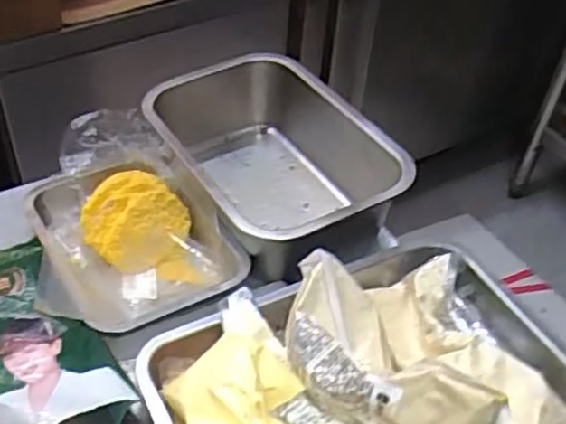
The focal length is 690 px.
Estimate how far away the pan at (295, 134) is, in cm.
85.2
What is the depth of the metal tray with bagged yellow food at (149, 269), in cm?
78.8
